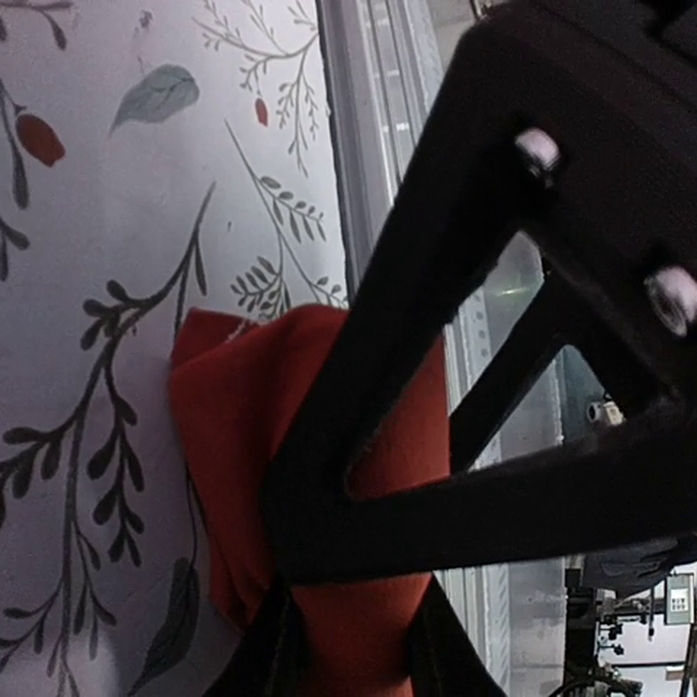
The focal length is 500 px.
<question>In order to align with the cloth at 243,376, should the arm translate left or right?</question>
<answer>Left, as far as I can tell.</answer>
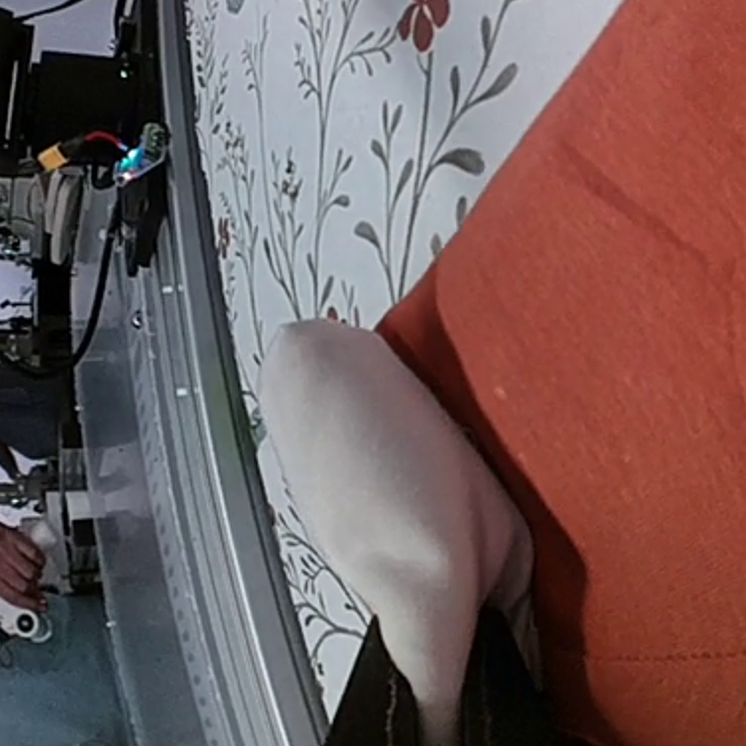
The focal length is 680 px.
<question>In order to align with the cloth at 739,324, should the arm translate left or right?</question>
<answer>Right, as far as I can tell.</answer>
